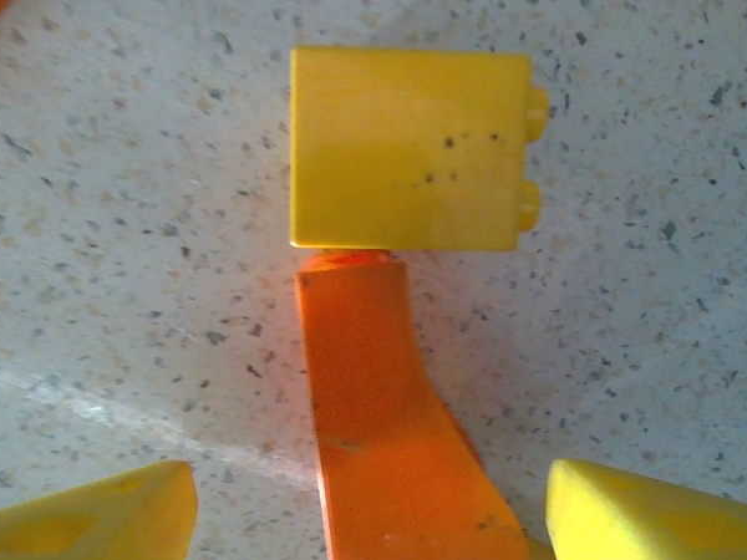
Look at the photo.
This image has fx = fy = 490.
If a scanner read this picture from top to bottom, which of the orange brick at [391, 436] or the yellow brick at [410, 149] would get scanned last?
The orange brick.
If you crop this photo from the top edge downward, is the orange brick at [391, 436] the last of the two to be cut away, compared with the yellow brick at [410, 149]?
Yes.
